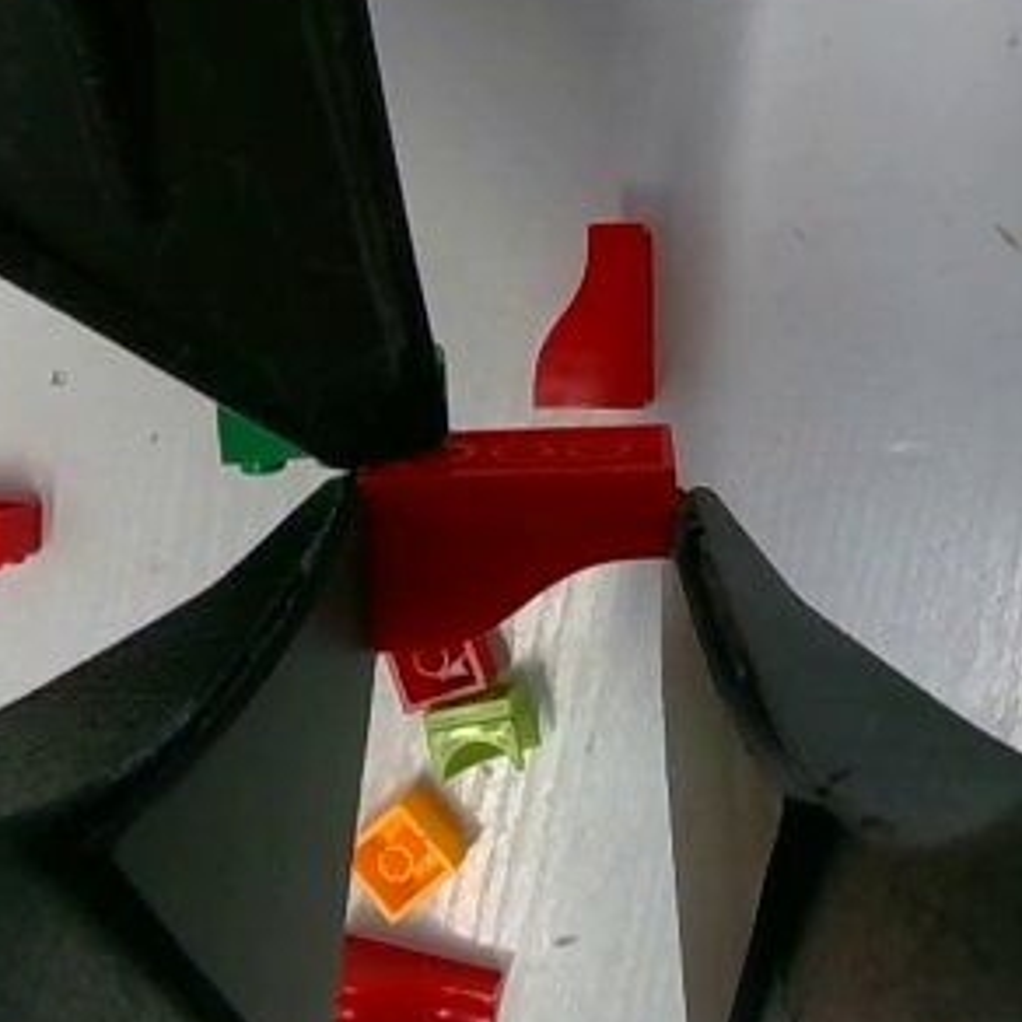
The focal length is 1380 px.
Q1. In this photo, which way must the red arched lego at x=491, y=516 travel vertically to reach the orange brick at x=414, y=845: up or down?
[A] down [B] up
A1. A

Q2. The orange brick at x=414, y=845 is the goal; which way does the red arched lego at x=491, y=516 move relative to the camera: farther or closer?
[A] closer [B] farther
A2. B

